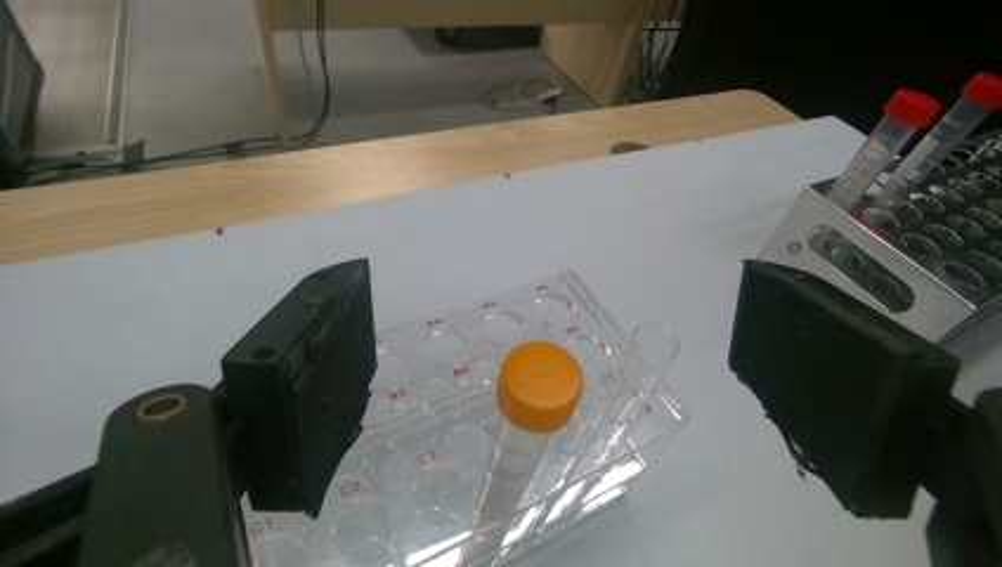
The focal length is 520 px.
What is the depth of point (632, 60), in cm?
182.8
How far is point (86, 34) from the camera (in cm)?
186.4
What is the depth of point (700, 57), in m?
1.373
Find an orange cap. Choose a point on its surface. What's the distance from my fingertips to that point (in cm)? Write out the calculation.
Where the fingertips would meet: pixel (546, 292), depth ≈ 11.2 cm
Orange cap: pixel (539, 381), depth ≈ 12.4 cm
Forward = object depth - fingertip depth = 12.4 - 11.2 = 1.2 cm
Right of the fingertips ≈ 0.0 cm
Down from the fingertips ≈ 2.2 cm
Distance = √(forward² + right² + down²) = √(1.2² + 0.0² + 2.2²) = 2.5 cm
